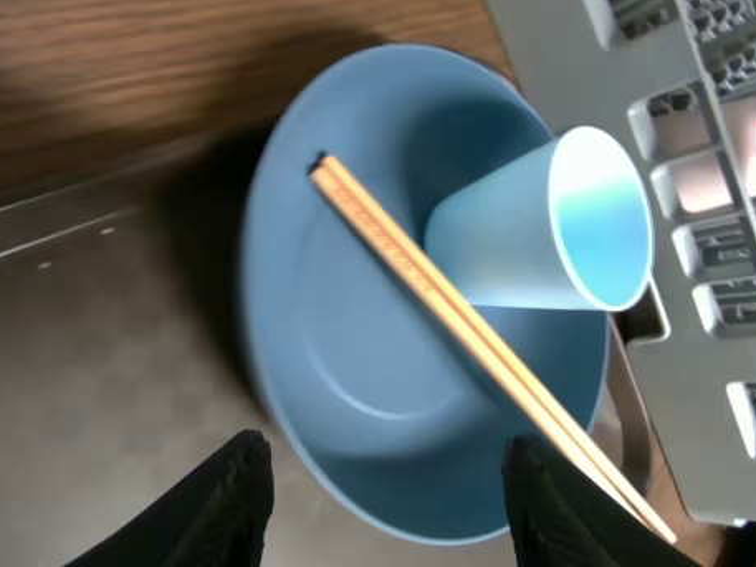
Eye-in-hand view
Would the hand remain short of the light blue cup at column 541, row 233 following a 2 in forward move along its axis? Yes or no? yes
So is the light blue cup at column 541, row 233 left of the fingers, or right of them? right
